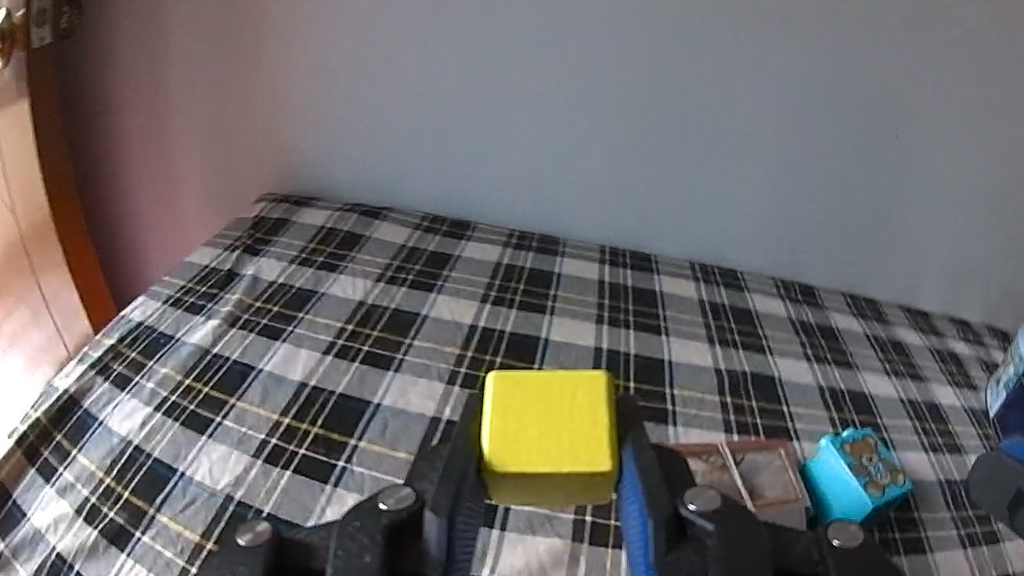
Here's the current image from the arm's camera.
Seen from the reverse side of a transparent slide of this photo, which side of the yellow block at (548, 426) is the plaid bedcover at (283, 376) on: right or left?
right
If the plaid bedcover at (283, 376) and the yellow block at (548, 426) traded places, would the yellow block at (548, 426) then be on the left or right of the plaid bedcover at (283, 376) in the photo?
left
